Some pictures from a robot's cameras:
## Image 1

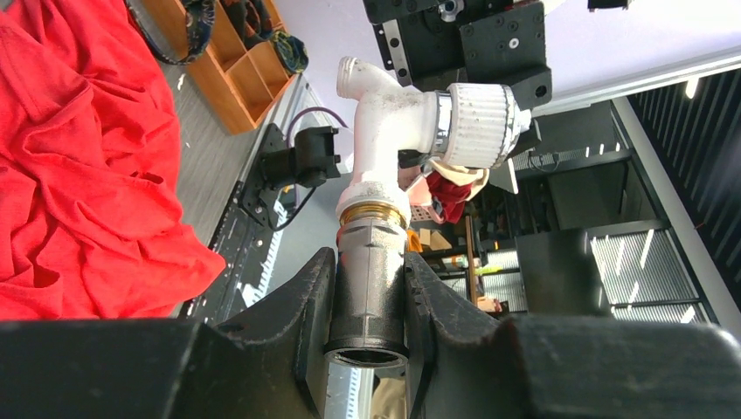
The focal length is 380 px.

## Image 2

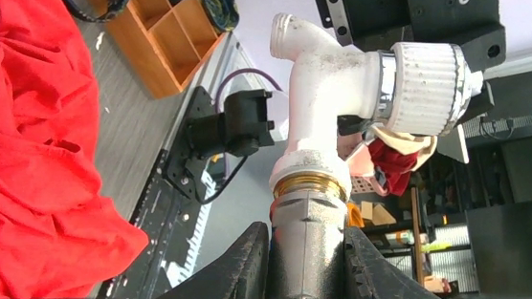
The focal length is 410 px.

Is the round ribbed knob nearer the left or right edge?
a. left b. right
b
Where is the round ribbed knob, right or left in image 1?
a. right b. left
a
